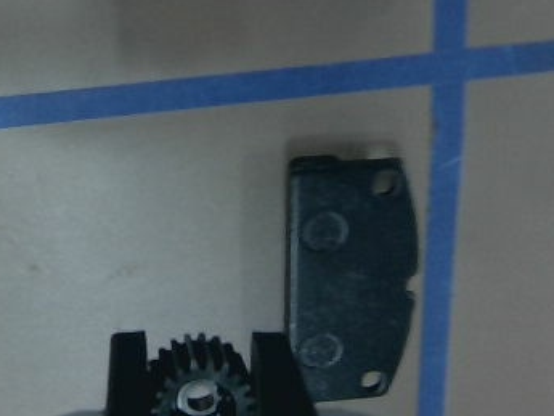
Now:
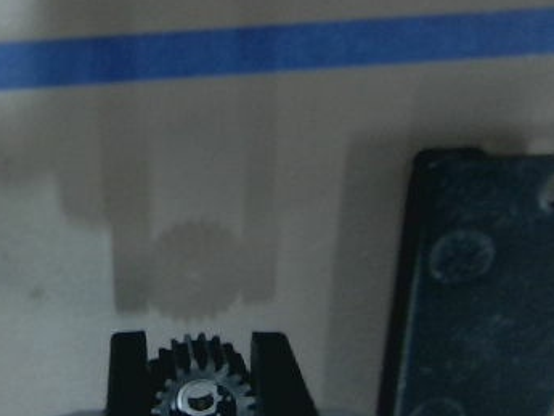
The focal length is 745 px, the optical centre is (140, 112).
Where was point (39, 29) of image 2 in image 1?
[28, 86]
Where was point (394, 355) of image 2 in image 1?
[287, 304]
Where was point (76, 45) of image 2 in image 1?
[52, 97]
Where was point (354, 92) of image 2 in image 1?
[242, 121]
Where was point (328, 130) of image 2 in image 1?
[227, 147]
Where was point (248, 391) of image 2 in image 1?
on the gripper
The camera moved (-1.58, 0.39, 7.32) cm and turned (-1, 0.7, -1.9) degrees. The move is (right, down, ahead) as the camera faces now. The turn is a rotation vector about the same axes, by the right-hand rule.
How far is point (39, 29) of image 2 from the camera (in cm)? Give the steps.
In image 1: (28, 86)
Lens distortion: small
Without the rotation = (28, 86) rotated by (1, -0.7, 1.9) degrees = (20, 69)
Shift in y = 69 - 29 = 40 px
Pixels from centre = 69 - 112 = -43 px
Depth = (focal length * move down - pixels from centre * move ahead) / shift = (745 * 0.39 - (-43) * 7.32) / 40 = (290.55 - (-314.76)) / 40 = 605.31 / 40 = 15.1 cm
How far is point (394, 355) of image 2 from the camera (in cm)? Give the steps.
In image 1: (287, 304)
Lens distortion: small
Without the rotation = (287, 304) rotated by (1, -0.7, 1.9) degrees = (271, 294)
Shift in x = 271 - 394 = -123 px
Pixels from centre = 271 - 140 = 131 px
Depth = (focal length * move right - pixels from centre * move ahead) / shift = (745 * (-1.58) - 131 * 7.32) / (-123) = (-1177.1 - 958.92) / (-123) = -2136.02 / (-123) = 17.4 cm
